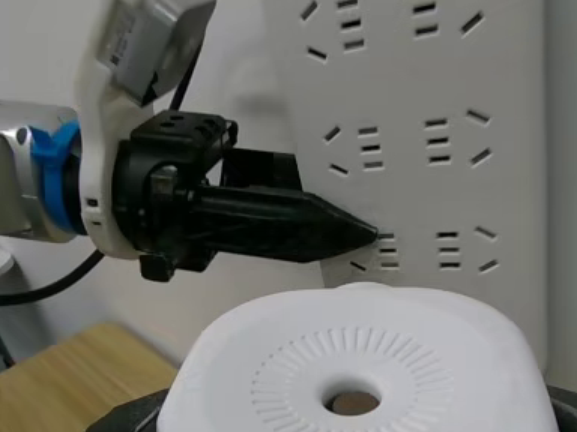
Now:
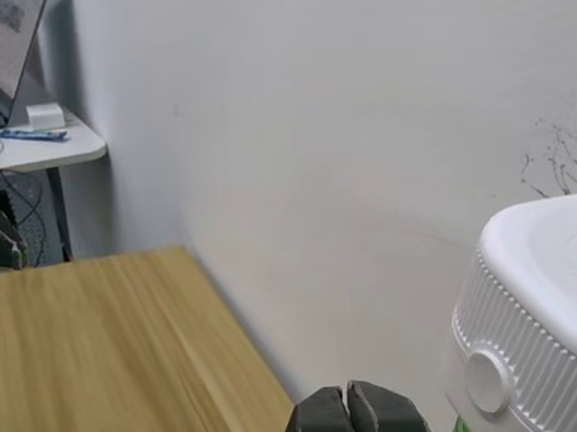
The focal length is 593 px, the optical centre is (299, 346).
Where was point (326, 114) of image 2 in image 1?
hidden
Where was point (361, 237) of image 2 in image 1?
[224, 264]
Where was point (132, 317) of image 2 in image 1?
[83, 388]
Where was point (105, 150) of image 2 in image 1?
[13, 260]
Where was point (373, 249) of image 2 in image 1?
[234, 270]
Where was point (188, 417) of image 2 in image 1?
out of view
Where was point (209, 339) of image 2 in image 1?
[151, 383]
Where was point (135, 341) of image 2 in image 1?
[92, 405]
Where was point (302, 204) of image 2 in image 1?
hidden
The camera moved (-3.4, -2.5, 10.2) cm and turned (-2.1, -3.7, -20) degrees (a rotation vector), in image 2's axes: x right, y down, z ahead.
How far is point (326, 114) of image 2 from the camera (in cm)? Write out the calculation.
Same point in image 1: hidden, so can't triangulate
Depth ≈ 32.4 cm
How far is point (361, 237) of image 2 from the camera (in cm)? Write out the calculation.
Same point in image 1: (224, 264)
Lens distortion: small
Without the rotation = (224, 264) rotated by (2.1, 3.7, 20) degrees = (298, 228)
Shift in x = 298 - 361 = -63 px
Pixels from centre = 298 - 299 = -1 px
Depth = (focal length · move right - pixels from centre · move ahead) / shift = (593 · (-3.4) - (-1) · 10.2) / (-63) = (-2016.2 - (-10.2)) / (-63) = -2006 / (-63) = 31.8 cm
